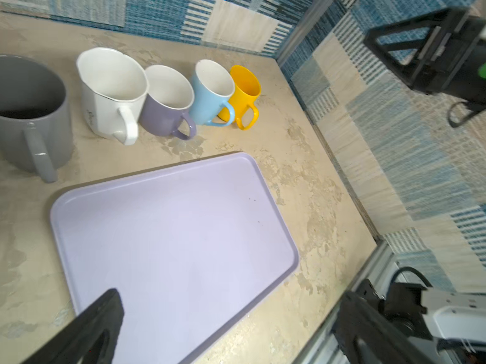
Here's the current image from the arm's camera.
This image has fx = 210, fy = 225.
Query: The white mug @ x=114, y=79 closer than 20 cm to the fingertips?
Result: no
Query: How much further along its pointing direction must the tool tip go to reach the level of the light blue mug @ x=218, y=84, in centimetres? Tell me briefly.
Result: Approx. 42.1 cm.
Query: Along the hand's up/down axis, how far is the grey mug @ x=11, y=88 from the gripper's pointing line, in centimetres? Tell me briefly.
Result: Just 6.9 cm up.
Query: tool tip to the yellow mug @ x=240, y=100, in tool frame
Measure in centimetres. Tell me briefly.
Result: 1.2 cm right, 3.2 cm up and 42.0 cm forward, gripper frame.
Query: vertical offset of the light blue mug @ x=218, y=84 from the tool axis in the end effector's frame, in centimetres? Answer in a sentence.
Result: The up/down offset of the light blue mug @ x=218, y=84 from the tool axis, in the gripper frame, is 6.1 cm up.
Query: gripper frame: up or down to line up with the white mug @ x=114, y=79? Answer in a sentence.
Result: To aim directly at the white mug @ x=114, y=79, the end effector must shift, in its own frame, up.
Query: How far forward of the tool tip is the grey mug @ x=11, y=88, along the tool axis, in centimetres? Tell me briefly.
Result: About 20.1 cm, forward only.
